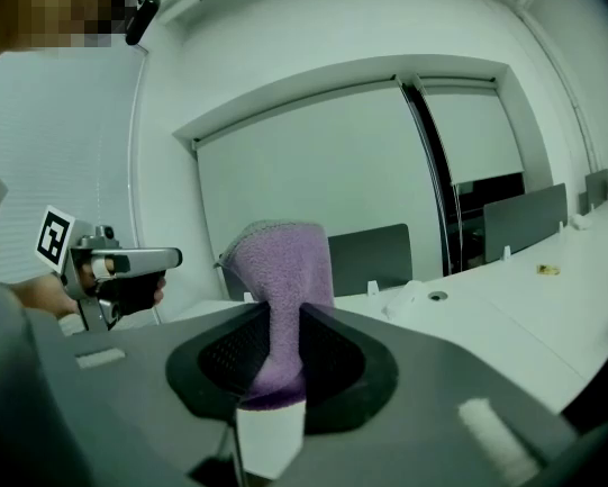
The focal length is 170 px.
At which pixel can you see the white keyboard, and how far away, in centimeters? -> I'd need a view that shows the white keyboard, and this one doesn't.
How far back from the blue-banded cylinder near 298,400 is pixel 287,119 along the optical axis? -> I can't answer that: there isn't a blue-banded cylinder in the photo.
